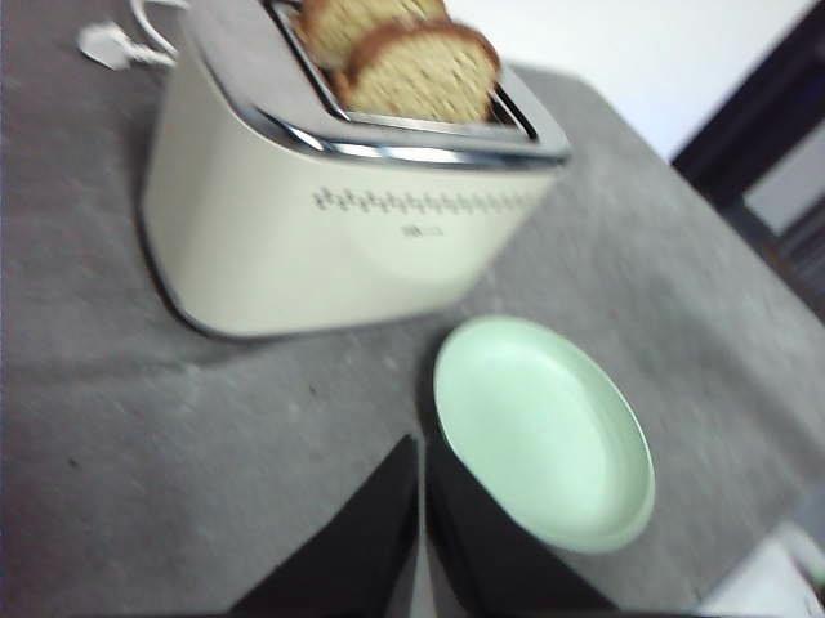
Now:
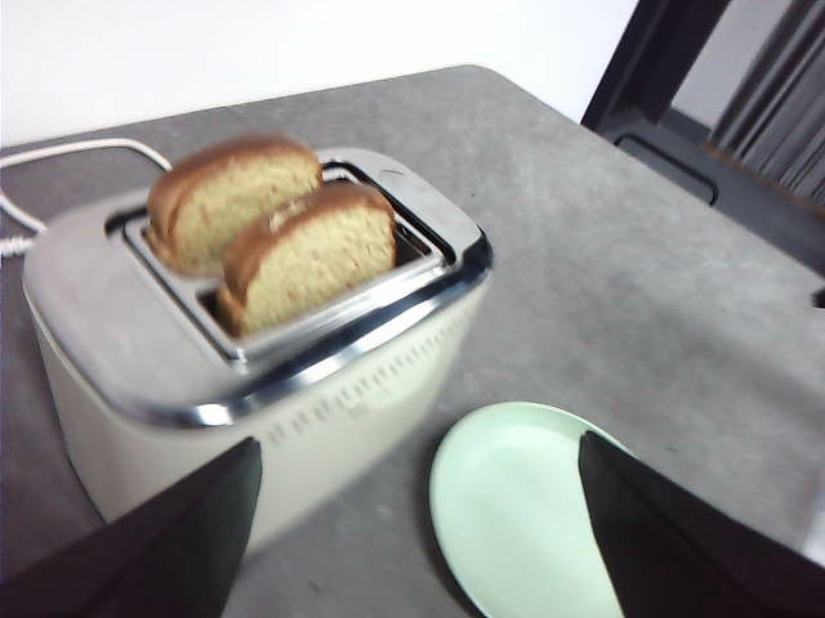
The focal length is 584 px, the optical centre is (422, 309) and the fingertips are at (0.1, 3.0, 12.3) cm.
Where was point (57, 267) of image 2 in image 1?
[217, 5]
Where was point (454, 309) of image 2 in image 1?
[522, 178]
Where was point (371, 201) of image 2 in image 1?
[486, 48]
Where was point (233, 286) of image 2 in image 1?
[351, 68]
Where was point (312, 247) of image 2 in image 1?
[425, 64]
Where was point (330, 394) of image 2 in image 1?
[399, 190]
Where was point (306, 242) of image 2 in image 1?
[423, 55]
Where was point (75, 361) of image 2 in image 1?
[209, 62]
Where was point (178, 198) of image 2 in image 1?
out of view
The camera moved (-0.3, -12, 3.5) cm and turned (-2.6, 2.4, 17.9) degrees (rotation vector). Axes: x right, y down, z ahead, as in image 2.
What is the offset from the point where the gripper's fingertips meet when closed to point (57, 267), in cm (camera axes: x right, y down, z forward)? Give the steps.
In image 1: (217, 5)
Lens distortion: small
Corrected for the turn = (217, 5) rotated by (2.6, -2.4, -17.9) degrees = (93, 50)
Parallax in y = 50 − 267 = -217 px
Pixels from centre = 50 − 309 = -259 px
Depth = (focal length × move down − pixels from centre × move ahead) ÷ parallax = (584 × (-12) − (-259) × 3.5) ÷ (-217) = (-7008 − (-906.5)) ÷ (-217) = -6101.5 ÷ (-217) = 28.1 cm
Right of the camera ≈ -17.4 cm
Down from the camera ≈ -2.0 cm
Offset = (right, down, depth) − fingertips = (-17.4, -2.0, 28.1) − (0.1, 3.0, 12.3) = (-17.5, -5.0, 15.8) cm
Between the fingers? no
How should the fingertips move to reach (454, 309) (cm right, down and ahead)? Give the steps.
In image 1: (522, 178)
Lens distortion: small
Corrected for the turn = (522, 178) rotated by (2.6, -2.4, -17.9) degrees = (449, 130)
Parallax in y = 130 − 309 = -179 px
Pixels from centre = 130 − 309 = -179 px
Depth = (focal length × move down − pixels from centre × move ahead) ÷ parallax = (584 × (-12) − (-179) × 3.5) ÷ (-179) = (-7008 − (-626.5)) ÷ (-179) = -6381.5 ÷ (-179) = 35.7 cm
Right of the camera = (x − centre x) × depth ÷ focal length = (454 − 422) × 35.7 ÷ 584 = 2.0 cm
Down from the camera = (y − centre y) × depth ÷ focal length = (309 − 309) × 35.7 ÷ 584 = 0.0 cm
Offset = (right, down, depth) − fingertips = (2.0, 0.0, 35.7) − (0.1, 3.0, 12.3) = (1.9, -3.0, 23.4) cm
Between the fingers? no
